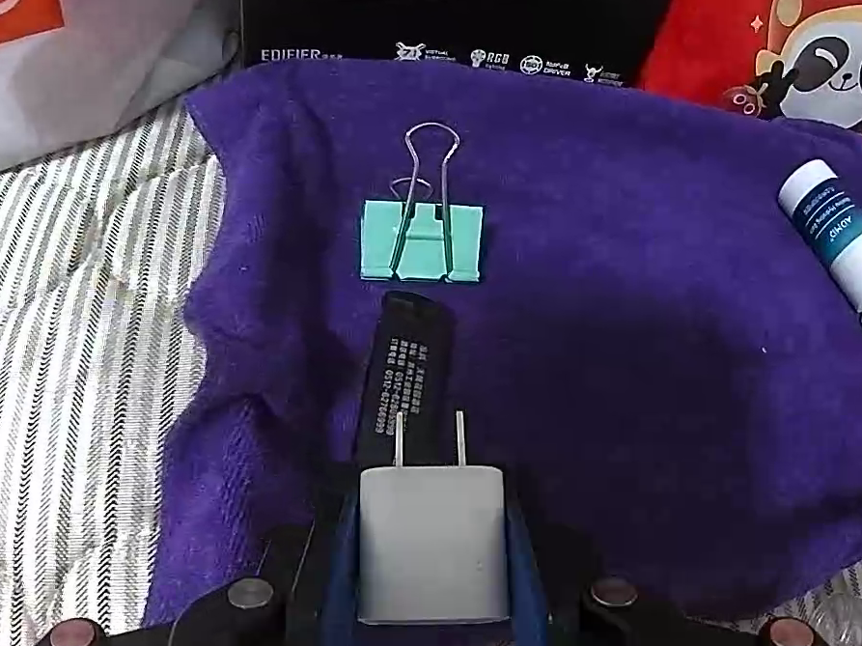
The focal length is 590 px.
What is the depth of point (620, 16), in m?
0.258
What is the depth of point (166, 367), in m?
0.181
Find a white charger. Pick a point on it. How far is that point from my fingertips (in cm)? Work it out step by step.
Where the fingertips would meet: pixel (427, 483), depth ≈ 13.1 cm
White charger: pixel (430, 543), depth ≈ 10.1 cm
Forward = object depth − fingertip depth = 10.1 − 13.1 = -3.0 cm
Right of the fingertips ≈ 0.1 cm
Down from the fingertips ≈ 0.3 cm
Straight-line distance = √(forward² + right² + down²) = √((-3.0)² + 0.1² + 0.3²) = 3.0 cm
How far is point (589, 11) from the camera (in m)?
0.254
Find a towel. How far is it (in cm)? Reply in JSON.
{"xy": [631, 334], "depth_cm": 21.0}
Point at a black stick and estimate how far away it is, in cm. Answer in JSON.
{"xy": [403, 373], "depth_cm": 17.4}
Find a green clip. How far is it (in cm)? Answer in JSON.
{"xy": [422, 239], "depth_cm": 20.2}
